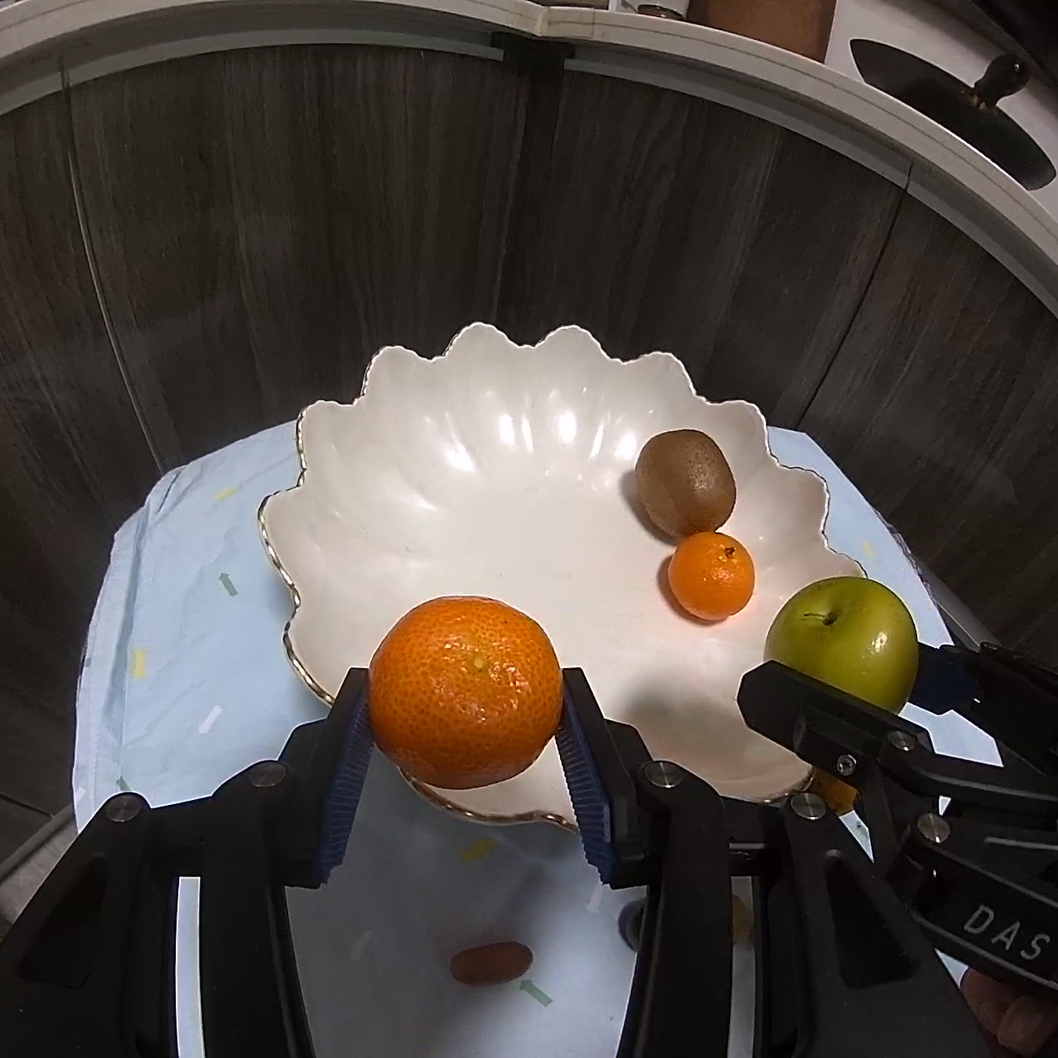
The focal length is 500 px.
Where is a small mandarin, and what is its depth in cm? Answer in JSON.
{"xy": [463, 674], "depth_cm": 9.6}
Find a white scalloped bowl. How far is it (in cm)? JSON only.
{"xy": [481, 468], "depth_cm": 28.9}
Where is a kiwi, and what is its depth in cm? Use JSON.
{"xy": [684, 479], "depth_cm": 24.5}
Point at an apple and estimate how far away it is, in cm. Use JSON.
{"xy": [847, 633], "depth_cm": 9.6}
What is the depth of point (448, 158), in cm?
36.8
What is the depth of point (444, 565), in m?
0.253
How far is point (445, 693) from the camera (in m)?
0.095
